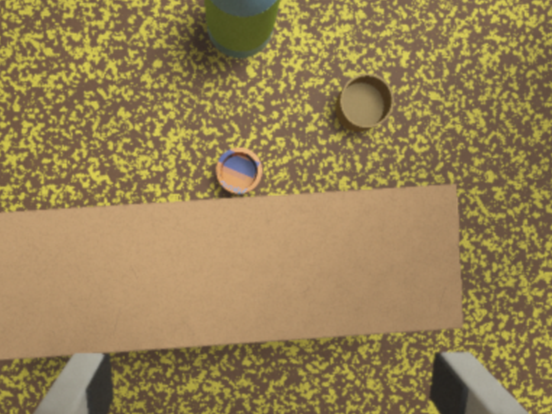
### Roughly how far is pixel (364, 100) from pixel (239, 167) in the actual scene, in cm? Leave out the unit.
10.8

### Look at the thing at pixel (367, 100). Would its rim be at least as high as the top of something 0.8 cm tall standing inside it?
yes

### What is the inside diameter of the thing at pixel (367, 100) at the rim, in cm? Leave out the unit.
3.6

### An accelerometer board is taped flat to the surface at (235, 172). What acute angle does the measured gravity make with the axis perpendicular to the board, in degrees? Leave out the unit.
0

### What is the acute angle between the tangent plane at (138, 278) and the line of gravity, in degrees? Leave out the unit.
90

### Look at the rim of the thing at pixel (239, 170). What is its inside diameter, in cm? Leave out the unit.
2.7

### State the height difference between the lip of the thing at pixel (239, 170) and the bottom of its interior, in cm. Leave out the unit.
1.5

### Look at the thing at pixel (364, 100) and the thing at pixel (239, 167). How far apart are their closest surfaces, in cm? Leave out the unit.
7.0

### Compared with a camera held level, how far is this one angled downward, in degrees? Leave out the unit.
84

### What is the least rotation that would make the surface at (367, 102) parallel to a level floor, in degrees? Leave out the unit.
0

